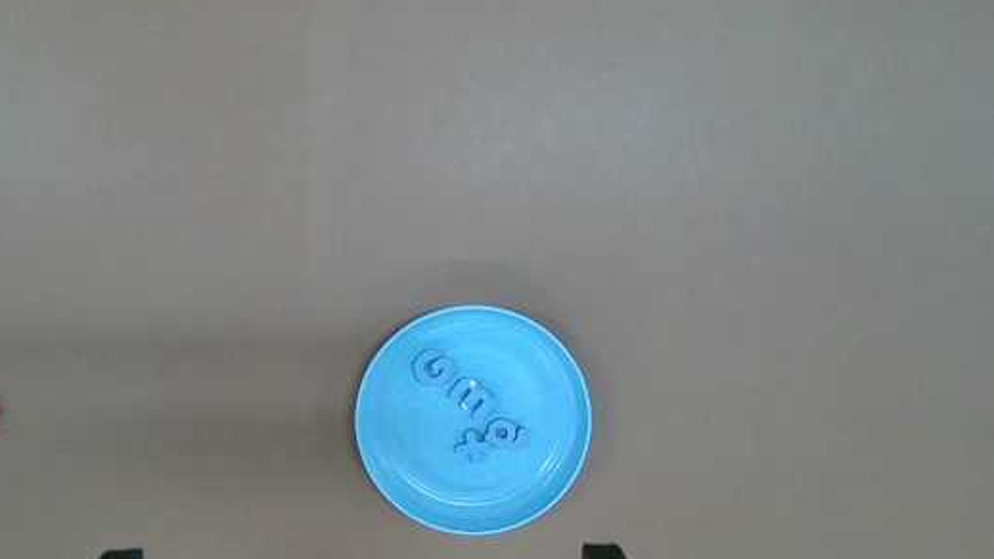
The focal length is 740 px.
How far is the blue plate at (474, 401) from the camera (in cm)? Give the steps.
True span ≈ 19.8 cm
Edges: (355, 420), (590, 420)
Span in pixels = 590 − 355 = 235 px
Distance = focal length × true span / span in pixels = 740 × 19.8 / 235 = 62.3 cm
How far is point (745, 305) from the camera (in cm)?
62.7
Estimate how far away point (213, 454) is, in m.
0.657
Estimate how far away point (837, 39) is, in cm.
60.2
